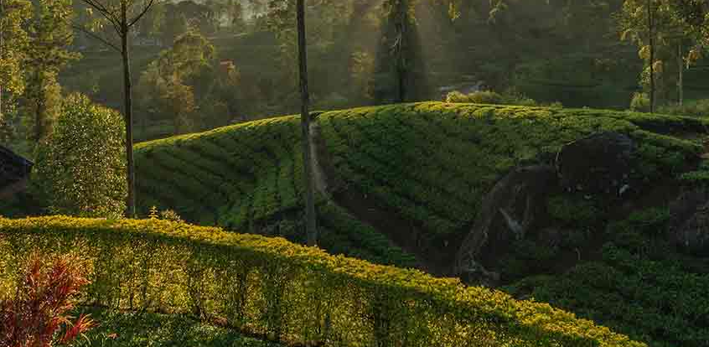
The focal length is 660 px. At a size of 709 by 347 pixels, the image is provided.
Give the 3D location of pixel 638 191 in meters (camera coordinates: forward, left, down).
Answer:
(17.12, -7.80, 0.50)

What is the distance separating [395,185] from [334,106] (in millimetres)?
36531

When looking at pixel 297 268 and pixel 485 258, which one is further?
pixel 485 258

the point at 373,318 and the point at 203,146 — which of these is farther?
the point at 203,146

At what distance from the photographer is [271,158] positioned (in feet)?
103

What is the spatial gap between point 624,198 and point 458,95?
1752 cm

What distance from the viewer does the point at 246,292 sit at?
12405 mm

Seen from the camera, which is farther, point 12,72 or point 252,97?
point 252,97

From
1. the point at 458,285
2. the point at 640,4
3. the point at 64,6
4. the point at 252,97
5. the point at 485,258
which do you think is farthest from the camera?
the point at 252,97

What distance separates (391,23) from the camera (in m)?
41.2

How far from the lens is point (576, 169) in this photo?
18087mm

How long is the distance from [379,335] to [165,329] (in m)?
4.35

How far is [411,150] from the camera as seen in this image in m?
25.1

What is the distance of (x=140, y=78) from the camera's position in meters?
69.5

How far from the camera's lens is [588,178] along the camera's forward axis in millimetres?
17820

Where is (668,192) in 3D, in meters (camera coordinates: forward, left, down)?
(16.68, -8.45, 0.51)

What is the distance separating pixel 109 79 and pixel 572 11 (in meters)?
54.4

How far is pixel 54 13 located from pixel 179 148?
32.0 feet

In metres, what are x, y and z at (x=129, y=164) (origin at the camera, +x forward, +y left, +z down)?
(22.06, 6.96, -0.37)

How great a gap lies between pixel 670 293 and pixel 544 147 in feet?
23.0

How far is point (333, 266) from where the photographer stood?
11158 mm

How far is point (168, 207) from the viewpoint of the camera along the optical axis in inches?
1237

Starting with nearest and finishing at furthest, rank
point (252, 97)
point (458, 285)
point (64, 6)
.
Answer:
point (458, 285), point (64, 6), point (252, 97)
